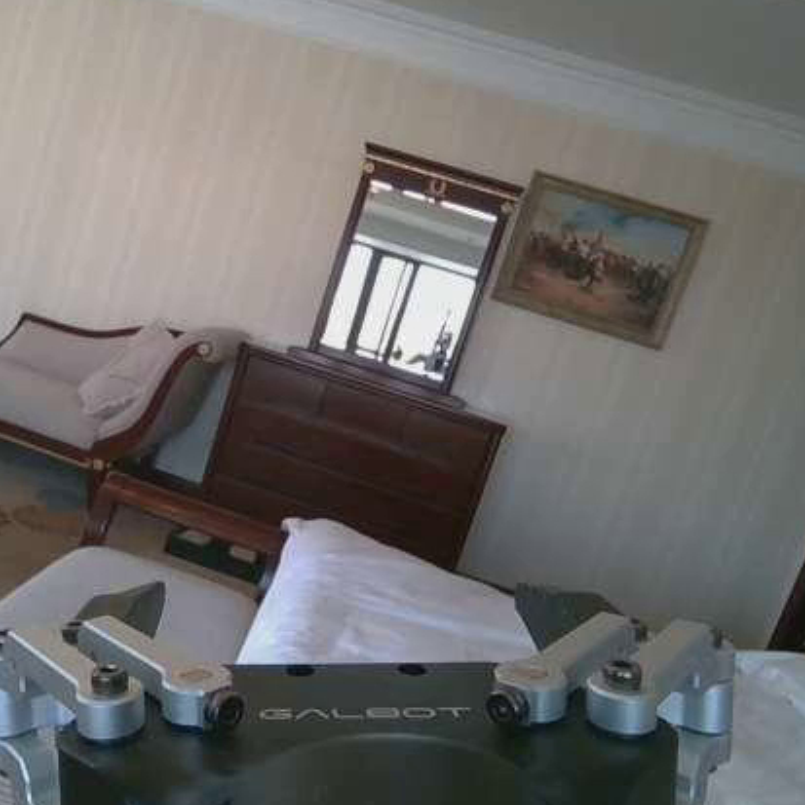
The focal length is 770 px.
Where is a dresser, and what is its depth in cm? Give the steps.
Position in the image: (320, 441)
Edges: (223, 416), (478, 501)
Size in the image = √((478 - 223)² + (501 - 416)²) = 269 px
Physical size ≈ 113.7 cm
Distance = focal length · physical size / size in the image = 770 · 113.7 / 269 = 325.5 cm
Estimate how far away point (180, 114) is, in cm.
366.6
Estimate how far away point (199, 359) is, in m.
3.048
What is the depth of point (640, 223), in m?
3.453
